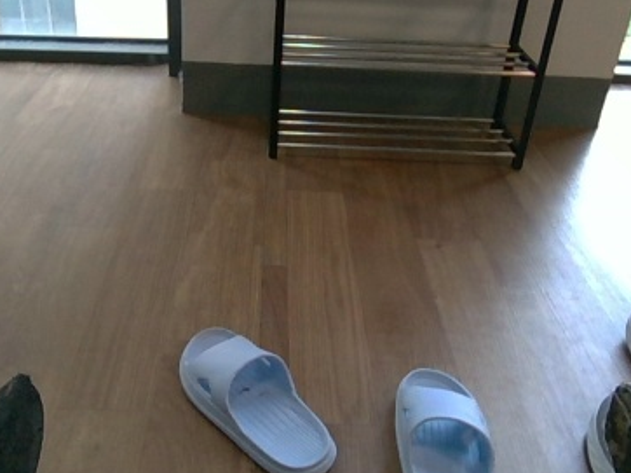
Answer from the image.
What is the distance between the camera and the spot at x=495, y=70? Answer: 1.48 meters
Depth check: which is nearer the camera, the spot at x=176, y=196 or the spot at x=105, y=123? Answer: the spot at x=176, y=196
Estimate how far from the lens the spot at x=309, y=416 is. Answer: 0.75 meters
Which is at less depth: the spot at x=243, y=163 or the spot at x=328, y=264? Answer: the spot at x=328, y=264
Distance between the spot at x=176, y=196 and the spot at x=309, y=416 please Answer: 0.58 meters
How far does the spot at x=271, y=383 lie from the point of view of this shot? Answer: 0.77 meters
